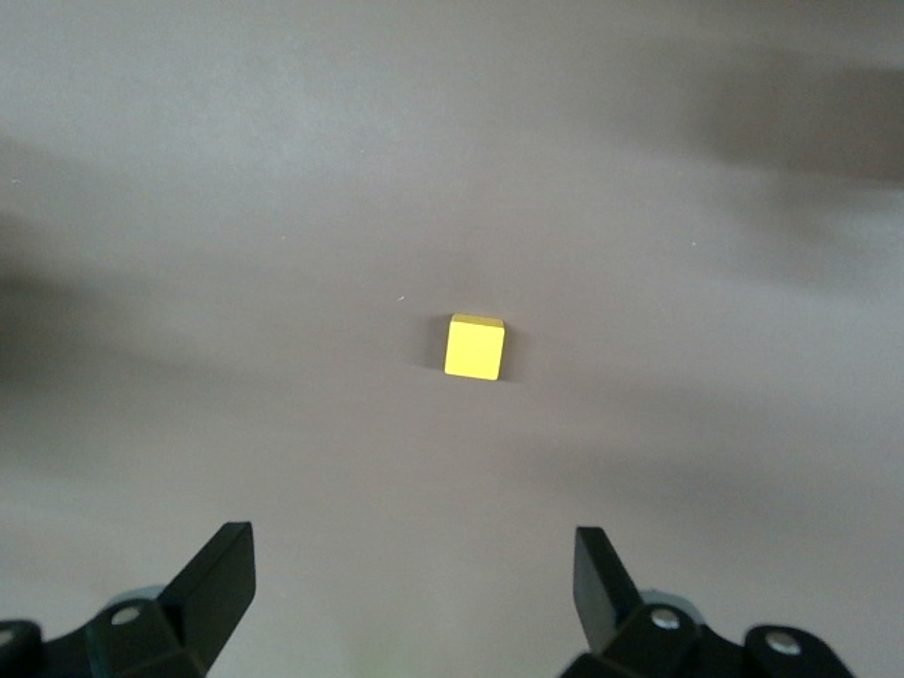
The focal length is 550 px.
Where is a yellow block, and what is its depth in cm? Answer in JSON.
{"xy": [475, 338], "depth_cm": 49.8}
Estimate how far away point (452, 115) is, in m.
0.503
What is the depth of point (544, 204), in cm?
51.4
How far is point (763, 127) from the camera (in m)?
0.486
